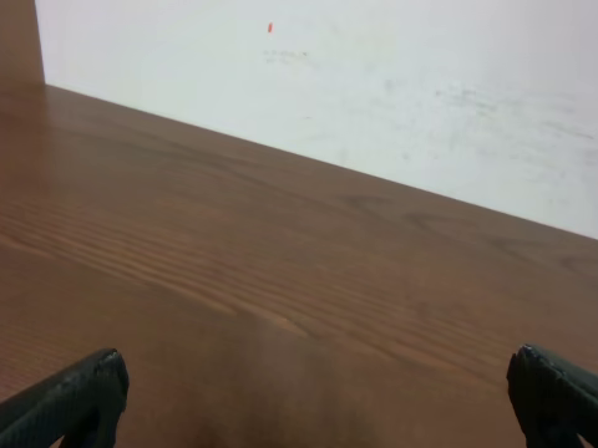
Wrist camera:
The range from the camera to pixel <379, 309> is 35.9 cm.
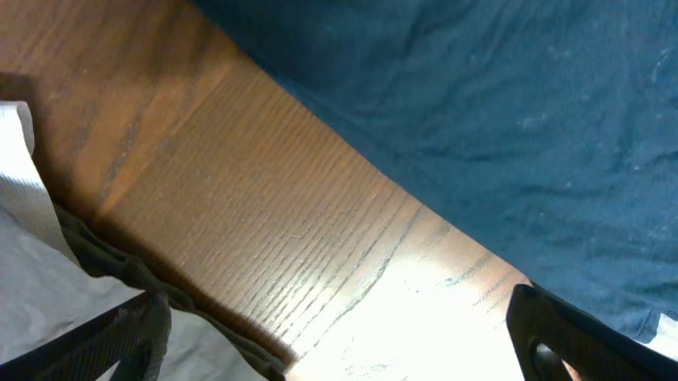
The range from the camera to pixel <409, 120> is 21.1 cm.
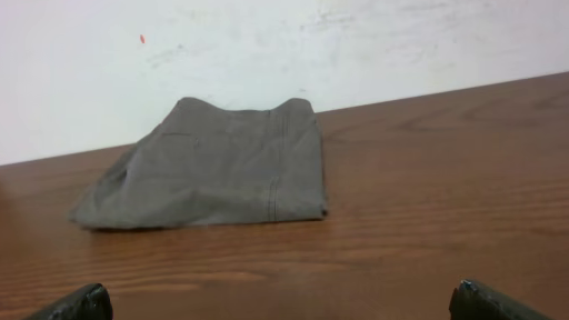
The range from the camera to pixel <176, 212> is 39.2 cm.
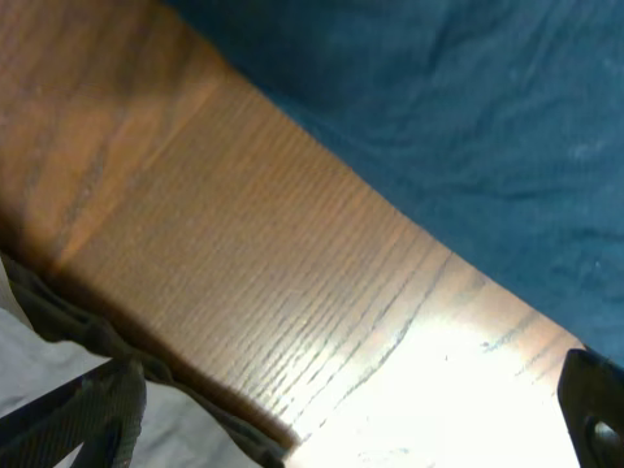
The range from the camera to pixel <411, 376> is 24.0 cm.
